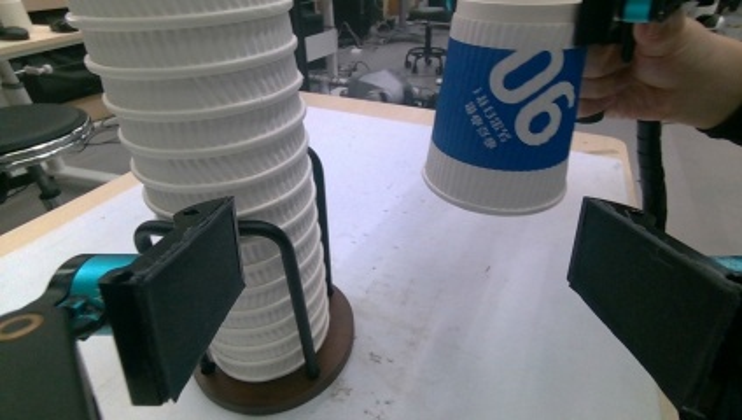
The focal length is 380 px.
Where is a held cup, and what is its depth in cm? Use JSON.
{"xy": [506, 105], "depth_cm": 16.2}
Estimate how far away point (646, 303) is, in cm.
7.0
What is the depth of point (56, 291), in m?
0.071
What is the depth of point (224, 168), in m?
0.146
